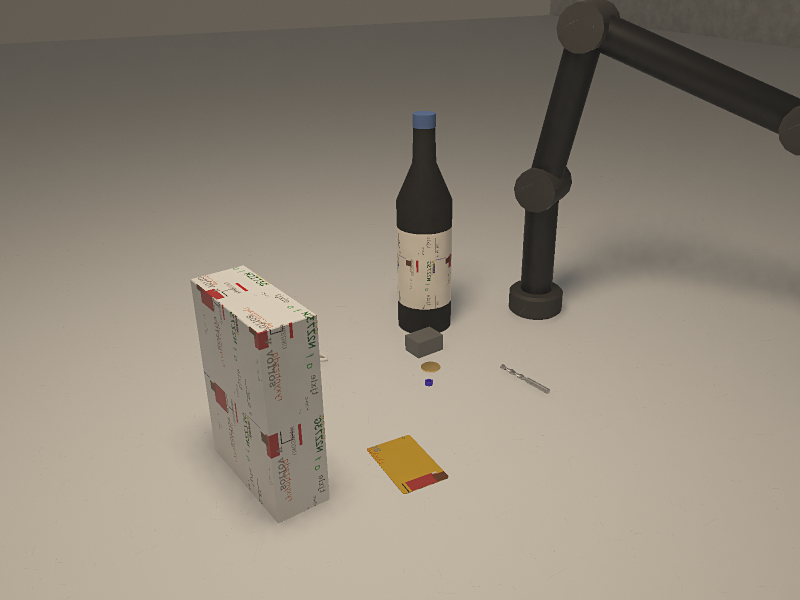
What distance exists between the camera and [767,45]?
3.872 m

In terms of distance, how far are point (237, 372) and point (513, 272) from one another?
66.3 cm

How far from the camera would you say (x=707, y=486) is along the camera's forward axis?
2.467 feet

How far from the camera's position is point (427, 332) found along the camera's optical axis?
1.011 metres

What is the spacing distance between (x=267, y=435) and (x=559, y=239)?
33.75 inches

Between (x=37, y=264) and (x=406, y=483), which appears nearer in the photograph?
(x=406, y=483)

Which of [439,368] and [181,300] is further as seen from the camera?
[181,300]

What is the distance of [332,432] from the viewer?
2.773 ft

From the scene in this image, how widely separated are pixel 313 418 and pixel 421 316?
14.76 inches

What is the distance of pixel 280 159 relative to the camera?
6.357ft

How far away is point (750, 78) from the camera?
887 millimetres

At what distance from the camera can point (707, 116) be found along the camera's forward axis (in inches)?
91.83

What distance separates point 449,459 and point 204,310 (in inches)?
11.78

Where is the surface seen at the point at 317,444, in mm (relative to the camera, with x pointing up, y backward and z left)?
(-137, -707, 78)

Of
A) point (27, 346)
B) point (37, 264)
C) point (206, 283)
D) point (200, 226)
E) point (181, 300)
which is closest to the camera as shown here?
point (206, 283)

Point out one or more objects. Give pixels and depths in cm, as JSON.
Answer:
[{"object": "bottle", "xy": [424, 236], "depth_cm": 99.0}, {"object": "card", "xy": [407, 464], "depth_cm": 79.0}]

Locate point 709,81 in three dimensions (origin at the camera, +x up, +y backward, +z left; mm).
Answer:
(259, -889, -367)

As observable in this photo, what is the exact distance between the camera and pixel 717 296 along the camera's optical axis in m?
1.153
